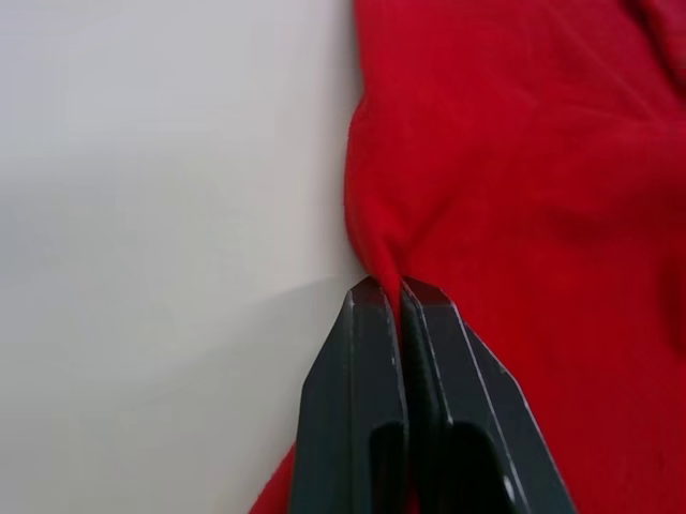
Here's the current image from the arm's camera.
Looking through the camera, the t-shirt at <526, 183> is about 11.9 centimeters away.
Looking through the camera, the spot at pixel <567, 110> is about 14.1 centimeters away.
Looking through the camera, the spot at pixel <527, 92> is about 14.0 centimeters away.
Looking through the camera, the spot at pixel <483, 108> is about 12.9 centimeters away.
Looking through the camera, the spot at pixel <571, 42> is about 15.5 centimeters away.
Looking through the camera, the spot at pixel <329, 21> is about 13.7 centimeters away.
